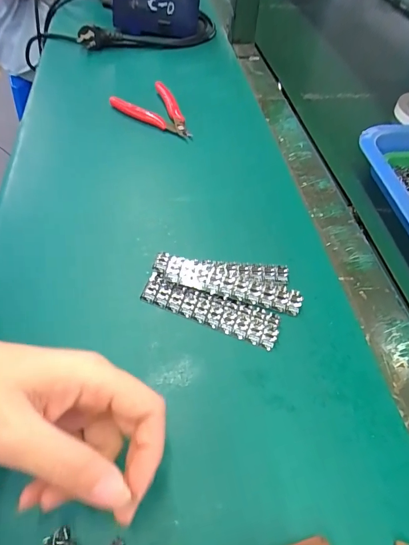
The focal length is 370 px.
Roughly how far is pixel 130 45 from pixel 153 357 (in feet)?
1.85

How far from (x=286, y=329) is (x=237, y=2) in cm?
57.0

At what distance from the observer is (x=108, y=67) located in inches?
24.11

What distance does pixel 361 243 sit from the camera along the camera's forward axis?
1.151ft

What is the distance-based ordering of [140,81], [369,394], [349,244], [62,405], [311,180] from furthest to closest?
[140,81], [311,180], [349,244], [369,394], [62,405]

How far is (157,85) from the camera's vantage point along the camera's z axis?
50.5 cm

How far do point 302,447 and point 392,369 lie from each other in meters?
0.09

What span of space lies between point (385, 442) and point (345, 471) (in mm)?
34

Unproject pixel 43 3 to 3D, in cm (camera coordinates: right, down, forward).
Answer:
(-44.4, -74.2, 102.9)

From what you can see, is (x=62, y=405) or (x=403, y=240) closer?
(x=62, y=405)

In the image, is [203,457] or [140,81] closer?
[203,457]

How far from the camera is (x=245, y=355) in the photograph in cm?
27.1

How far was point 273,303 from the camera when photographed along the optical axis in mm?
295

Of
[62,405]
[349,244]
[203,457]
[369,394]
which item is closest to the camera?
[62,405]

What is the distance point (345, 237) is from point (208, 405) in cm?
20.8

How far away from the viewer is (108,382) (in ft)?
0.58

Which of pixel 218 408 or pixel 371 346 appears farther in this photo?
pixel 371 346

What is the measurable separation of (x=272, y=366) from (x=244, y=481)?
0.249 ft

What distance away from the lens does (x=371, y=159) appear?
39.9 centimetres

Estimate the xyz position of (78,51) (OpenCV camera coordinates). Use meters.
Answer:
(-0.209, -0.367, 0.621)

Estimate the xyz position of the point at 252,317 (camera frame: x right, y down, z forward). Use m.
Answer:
(0.037, 0.035, 0.288)

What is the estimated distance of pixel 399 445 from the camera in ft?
0.78

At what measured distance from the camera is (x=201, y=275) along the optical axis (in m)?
0.30
